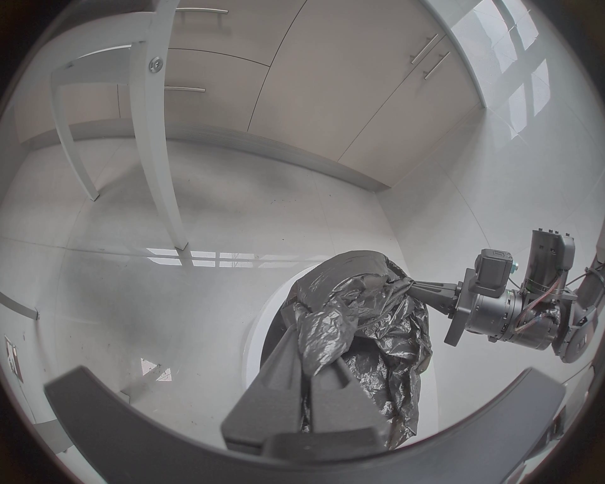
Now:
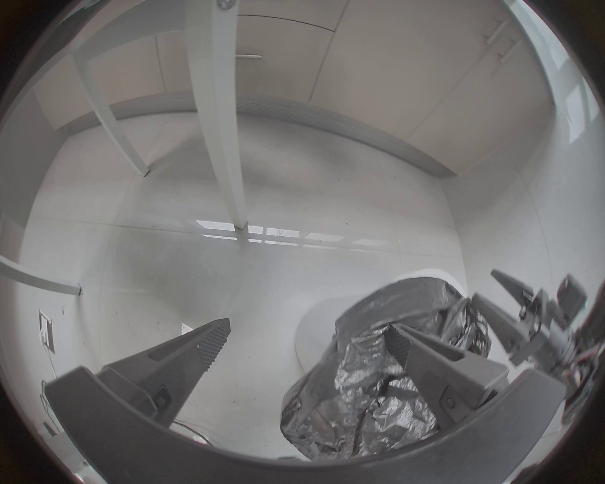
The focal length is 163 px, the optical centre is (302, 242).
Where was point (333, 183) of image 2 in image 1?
[269, 204]
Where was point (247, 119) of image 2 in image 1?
[191, 147]
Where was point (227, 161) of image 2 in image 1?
[161, 187]
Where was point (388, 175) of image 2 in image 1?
[323, 193]
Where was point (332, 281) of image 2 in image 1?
[272, 293]
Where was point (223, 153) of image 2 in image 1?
[157, 180]
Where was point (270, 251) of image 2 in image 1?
[209, 270]
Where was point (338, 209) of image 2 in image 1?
[274, 227]
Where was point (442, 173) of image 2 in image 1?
[377, 187]
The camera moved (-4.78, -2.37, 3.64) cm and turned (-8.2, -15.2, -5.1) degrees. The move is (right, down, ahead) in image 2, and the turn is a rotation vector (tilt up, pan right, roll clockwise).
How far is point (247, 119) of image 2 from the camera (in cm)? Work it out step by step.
In image 1: (191, 147)
Lens distortion: too large to triangulate
Depth by eye ≈ 46.8 cm
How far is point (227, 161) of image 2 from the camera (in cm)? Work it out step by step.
In image 1: (161, 187)
Lens distortion: too large to triangulate
Depth by eye ≈ 16.3 cm
